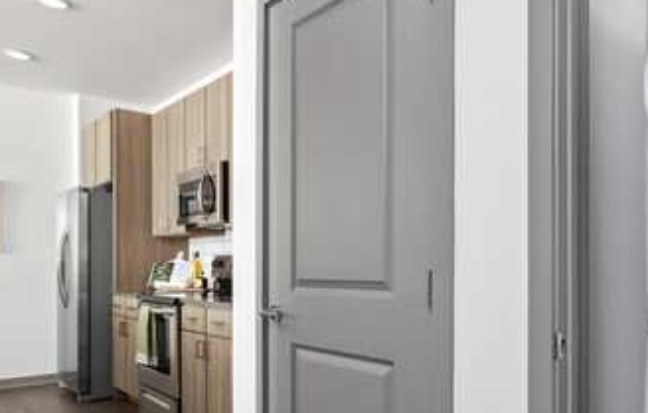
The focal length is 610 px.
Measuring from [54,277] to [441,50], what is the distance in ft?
17.4

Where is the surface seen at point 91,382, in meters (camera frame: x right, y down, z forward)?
(-1.79, 1.41, 5.14)

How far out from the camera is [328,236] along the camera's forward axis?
6.34 feet

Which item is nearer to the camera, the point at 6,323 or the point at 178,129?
the point at 178,129

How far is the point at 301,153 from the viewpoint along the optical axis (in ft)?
6.90

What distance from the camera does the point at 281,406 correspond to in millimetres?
2106

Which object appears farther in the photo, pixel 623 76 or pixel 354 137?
pixel 354 137

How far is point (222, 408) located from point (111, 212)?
2418 millimetres

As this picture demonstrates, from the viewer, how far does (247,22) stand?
8.18 feet

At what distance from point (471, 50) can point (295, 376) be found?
3.95 feet

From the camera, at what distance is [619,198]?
148 cm

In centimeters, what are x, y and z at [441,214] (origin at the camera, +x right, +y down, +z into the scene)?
(30, 2, 150)

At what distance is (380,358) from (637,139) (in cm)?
92

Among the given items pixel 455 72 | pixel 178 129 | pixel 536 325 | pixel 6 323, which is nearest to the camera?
pixel 536 325

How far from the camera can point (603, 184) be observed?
4.73 feet

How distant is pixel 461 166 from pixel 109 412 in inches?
160

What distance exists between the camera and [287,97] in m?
2.18

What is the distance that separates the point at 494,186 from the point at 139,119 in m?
4.50

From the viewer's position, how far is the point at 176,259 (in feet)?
16.9

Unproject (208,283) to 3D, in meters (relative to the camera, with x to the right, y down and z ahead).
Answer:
(-0.79, 0.56, 4.56)

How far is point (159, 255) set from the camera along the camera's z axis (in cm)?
543

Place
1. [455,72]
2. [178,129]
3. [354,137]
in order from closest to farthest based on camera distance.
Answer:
[455,72] < [354,137] < [178,129]
